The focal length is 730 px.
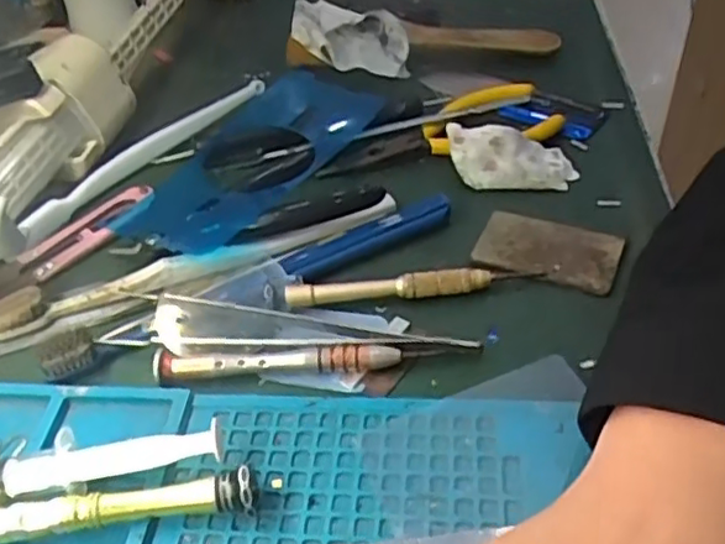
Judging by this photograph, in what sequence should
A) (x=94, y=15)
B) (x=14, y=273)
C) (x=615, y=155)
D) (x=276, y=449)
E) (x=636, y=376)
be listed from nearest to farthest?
1. (x=636, y=376)
2. (x=276, y=449)
3. (x=14, y=273)
4. (x=615, y=155)
5. (x=94, y=15)

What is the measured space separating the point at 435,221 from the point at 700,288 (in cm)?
13.5

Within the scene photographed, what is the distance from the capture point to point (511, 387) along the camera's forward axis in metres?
0.267

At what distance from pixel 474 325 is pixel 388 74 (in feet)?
0.653

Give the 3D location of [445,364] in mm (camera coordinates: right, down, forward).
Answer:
(32, 35, 280)

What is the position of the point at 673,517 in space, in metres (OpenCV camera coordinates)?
(0.076, 0.060, 0.180)

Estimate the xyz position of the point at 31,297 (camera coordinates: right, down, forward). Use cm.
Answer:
(-13.8, 1.1, 30.5)

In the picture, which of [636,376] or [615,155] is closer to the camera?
[636,376]

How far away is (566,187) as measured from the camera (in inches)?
13.95

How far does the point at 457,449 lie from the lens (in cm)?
25.2

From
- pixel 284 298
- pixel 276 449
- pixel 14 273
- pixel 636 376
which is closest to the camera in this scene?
pixel 636 376

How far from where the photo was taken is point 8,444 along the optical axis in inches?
10.61

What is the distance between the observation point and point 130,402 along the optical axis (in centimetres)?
27.5

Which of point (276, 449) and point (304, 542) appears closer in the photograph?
point (304, 542)

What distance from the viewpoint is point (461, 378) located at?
0.279 m

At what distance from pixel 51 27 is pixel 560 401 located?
0.419m

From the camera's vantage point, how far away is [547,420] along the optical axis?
0.258 metres

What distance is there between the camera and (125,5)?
509 millimetres

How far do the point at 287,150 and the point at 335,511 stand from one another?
0.663 feet

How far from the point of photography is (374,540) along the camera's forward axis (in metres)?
0.231

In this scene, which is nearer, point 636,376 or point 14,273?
point 636,376

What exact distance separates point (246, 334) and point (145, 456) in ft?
0.209

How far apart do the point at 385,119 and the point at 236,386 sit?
174mm
